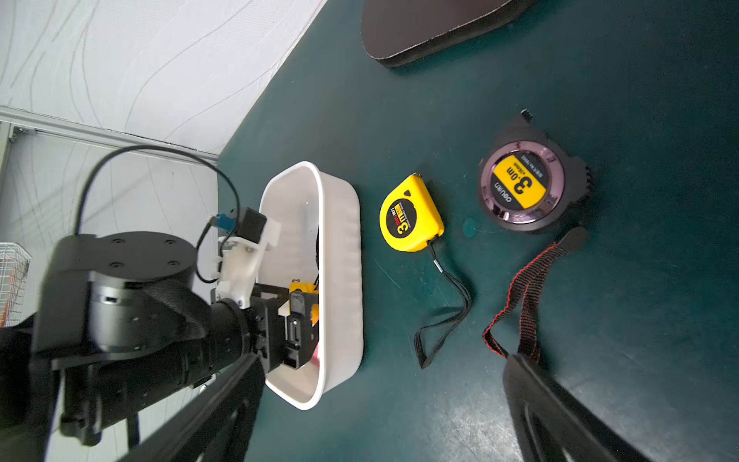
Question: Where along the depth axis is pixel (423,320), counting from the camera? Use cm. A rough figure will do.
Answer: About 25 centimetres.

Question: How far is pixel (525,37) from where the picture was taken? Use cm. A rough figure will do.
Answer: Maybe 20 centimetres.

Question: Am I right that pixel (585,104) is closer to the camera than pixel (196,362), or not?
Answer: Yes

